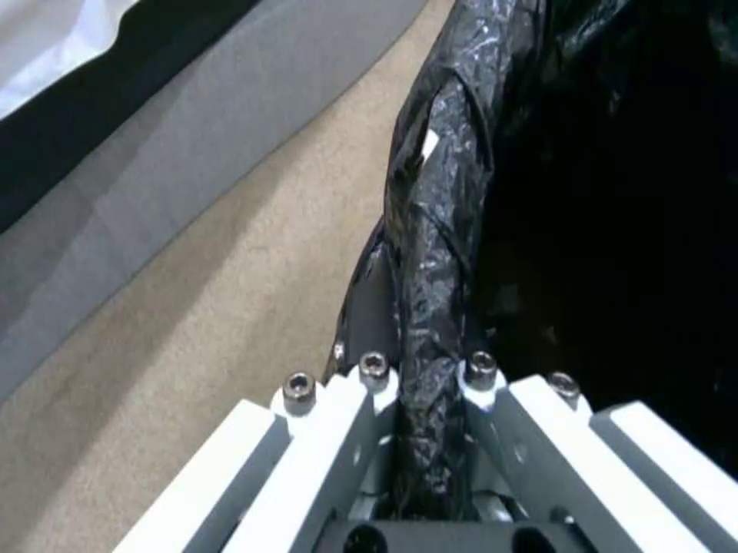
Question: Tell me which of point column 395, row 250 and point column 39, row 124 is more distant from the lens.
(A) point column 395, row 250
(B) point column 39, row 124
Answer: B

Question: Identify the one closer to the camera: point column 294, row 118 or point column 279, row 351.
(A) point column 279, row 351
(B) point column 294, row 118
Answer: A

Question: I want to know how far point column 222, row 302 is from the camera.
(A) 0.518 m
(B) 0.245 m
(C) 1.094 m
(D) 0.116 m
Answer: A

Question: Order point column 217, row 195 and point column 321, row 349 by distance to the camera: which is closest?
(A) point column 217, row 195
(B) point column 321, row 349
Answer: B

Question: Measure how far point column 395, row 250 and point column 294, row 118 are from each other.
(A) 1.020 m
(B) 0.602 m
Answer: B

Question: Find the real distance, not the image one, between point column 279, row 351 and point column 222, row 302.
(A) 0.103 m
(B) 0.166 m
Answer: A

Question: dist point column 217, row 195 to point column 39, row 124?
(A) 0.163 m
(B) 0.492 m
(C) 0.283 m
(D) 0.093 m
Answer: C

